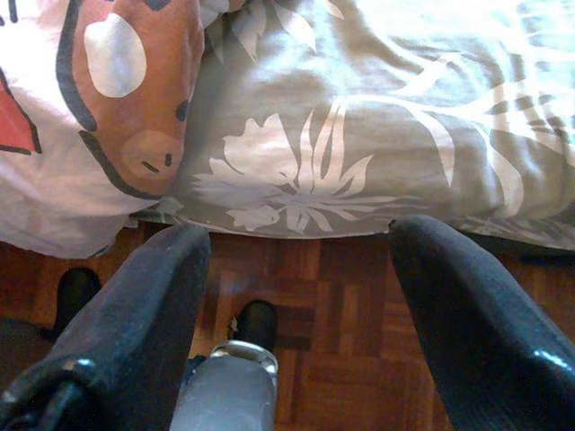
Input: Quick one: depth of the spot at pixel [66, 39]? Give it in millimeters. Just the number.
Output: 203
Input: which is nearer, the wooden floor at [323, 359] or the spot at pixel [118, 200]
Output: spot at pixel [118, 200]
Input: Using depth, how far is the wooden floor at [323, 359] from the spot at pixel [48, 110]? Give it in millimeters. Just the number.
Output: 597
Input: What is the true 3D distance from the spot at pixel [23, 271] to the spot at pixel [66, 39]? Give it in millimeters. Just the number.
Output: 619
Input: Please tell me the depth of the spot at pixel [23, 271] as seen from the camera. Give it in millimeters. Just the number.
Output: 660
Input: Give me the range from the camera to the spot at pixel [327, 32]. Give it in millimeters. Just the number.
Output: 255
